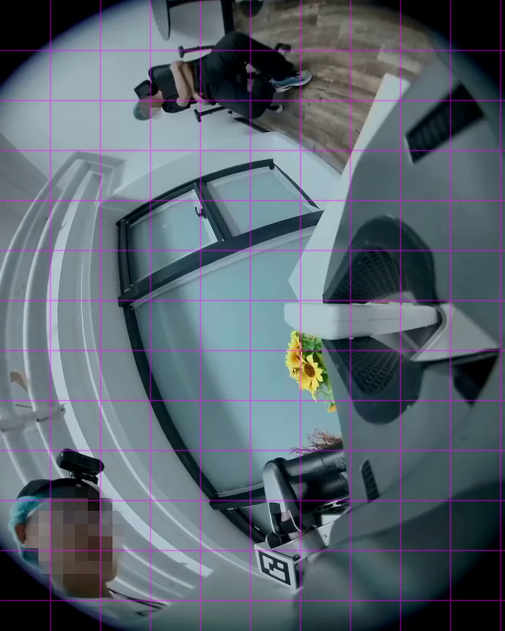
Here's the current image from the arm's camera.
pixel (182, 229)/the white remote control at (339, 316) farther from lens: Pixel (182, 229).
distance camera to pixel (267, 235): 92 centimeters.
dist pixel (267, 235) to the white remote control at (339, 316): 99 centimeters.
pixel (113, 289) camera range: 85 centimeters.
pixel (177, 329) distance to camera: 92 centimeters.
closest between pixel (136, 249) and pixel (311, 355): Pixel (311, 355).
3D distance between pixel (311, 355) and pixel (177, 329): 87 centimeters.
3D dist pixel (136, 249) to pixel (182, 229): 46 centimeters.
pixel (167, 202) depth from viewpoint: 110 centimeters.
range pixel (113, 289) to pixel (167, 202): 94 centimeters.
